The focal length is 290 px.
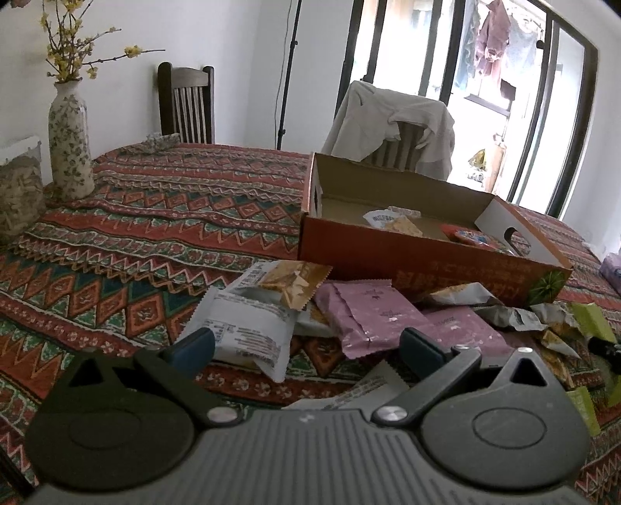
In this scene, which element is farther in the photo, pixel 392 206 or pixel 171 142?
pixel 171 142

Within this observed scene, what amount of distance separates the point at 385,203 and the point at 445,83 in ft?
6.216

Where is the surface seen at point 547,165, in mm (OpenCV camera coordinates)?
(2263, -880, 1937)

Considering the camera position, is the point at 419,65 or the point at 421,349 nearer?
the point at 421,349

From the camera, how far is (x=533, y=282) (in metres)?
0.250

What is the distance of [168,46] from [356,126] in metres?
0.806

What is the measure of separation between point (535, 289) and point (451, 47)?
2.144m

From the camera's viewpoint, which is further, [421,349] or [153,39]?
[153,39]

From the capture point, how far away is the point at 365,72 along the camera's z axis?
1692 mm

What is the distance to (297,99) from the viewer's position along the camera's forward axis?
170.0 cm

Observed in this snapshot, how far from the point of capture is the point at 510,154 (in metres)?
3.086

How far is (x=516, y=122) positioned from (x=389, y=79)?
8.493ft

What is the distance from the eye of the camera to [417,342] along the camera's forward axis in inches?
4.53

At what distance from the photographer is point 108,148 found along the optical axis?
0.545 m

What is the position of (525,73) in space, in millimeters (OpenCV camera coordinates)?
(2341, -1997, 1970)

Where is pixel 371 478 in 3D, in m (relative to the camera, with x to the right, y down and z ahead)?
(0.011, 0.039, 0.040)

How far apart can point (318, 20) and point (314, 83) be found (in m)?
0.470

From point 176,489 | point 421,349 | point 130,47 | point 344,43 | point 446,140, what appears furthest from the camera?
point 344,43

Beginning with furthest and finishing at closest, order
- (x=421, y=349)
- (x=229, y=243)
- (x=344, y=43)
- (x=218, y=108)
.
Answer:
(x=344, y=43)
(x=218, y=108)
(x=229, y=243)
(x=421, y=349)

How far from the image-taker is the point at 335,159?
1.370ft

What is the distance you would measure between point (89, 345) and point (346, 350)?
187 millimetres

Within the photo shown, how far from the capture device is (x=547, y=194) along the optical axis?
2.059m

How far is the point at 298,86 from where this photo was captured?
1.654 metres
